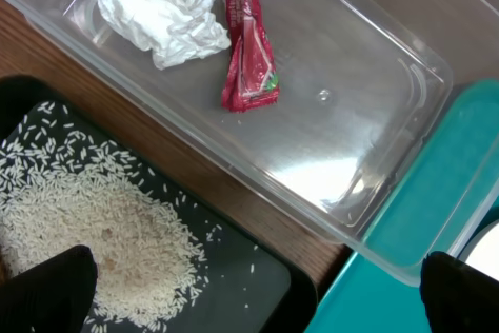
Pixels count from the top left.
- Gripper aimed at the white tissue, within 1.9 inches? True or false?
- False.
